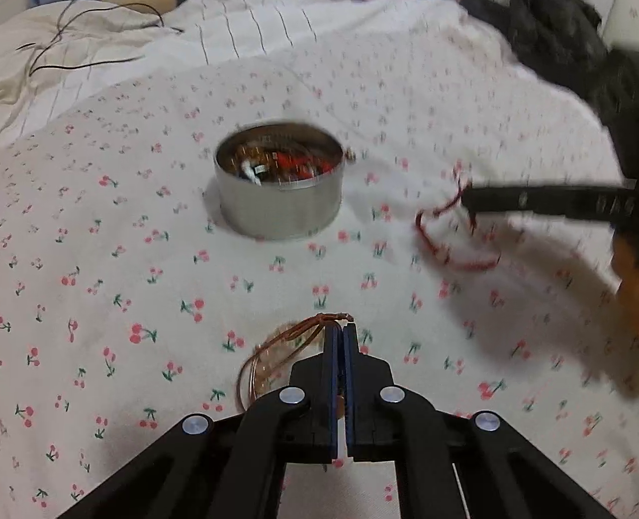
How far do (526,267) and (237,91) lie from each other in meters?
0.372

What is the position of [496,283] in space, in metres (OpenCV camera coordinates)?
(0.135, 0.019, 0.209)

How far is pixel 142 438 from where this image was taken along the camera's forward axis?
0.128 metres

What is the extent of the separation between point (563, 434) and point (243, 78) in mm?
494

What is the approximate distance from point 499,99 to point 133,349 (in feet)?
1.883

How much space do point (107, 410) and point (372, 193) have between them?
252mm

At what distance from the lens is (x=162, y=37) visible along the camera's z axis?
0.458 metres

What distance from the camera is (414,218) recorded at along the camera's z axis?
0.234 m

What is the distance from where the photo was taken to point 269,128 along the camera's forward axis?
247 mm

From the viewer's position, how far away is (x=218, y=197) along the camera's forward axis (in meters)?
0.243

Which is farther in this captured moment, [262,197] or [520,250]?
[520,250]

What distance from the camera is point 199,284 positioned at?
187 mm

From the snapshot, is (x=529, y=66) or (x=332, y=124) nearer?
(x=332, y=124)

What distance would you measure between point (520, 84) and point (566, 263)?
532mm

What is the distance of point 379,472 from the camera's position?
0.434 ft

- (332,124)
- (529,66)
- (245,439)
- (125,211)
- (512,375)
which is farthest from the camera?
(529,66)

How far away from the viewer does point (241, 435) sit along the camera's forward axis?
0.203ft

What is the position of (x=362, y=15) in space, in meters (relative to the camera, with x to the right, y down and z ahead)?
(0.092, -0.560, 0.545)

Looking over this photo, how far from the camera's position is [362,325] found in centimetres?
18.2

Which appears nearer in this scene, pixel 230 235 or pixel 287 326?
pixel 287 326

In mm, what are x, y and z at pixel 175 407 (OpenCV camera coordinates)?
(-79, 81, 142)

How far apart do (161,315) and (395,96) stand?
0.375 meters

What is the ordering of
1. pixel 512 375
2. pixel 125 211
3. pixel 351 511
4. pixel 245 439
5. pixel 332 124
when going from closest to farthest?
pixel 245 439 → pixel 351 511 → pixel 512 375 → pixel 125 211 → pixel 332 124
